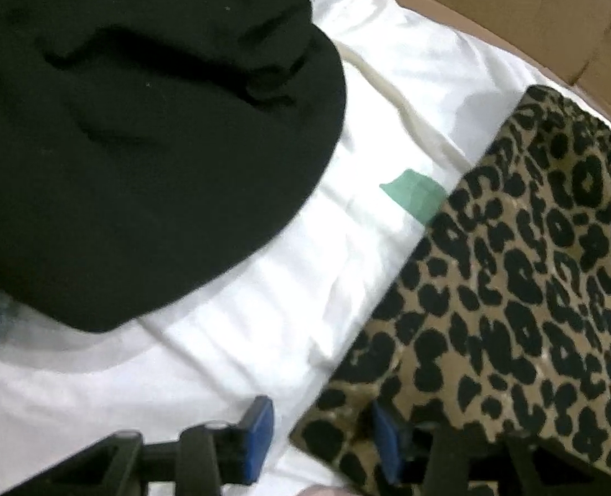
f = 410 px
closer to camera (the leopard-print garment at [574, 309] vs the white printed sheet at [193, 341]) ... the white printed sheet
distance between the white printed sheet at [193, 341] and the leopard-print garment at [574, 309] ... 19.3 centimeters
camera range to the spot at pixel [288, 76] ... 20.1 centimeters
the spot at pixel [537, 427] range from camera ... 15.2 centimeters
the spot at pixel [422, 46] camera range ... 32.1 centimeters
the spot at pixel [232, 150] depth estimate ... 17.6 centimeters
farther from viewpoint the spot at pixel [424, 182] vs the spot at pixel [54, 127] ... the spot at pixel [424, 182]
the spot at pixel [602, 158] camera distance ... 21.5 centimeters
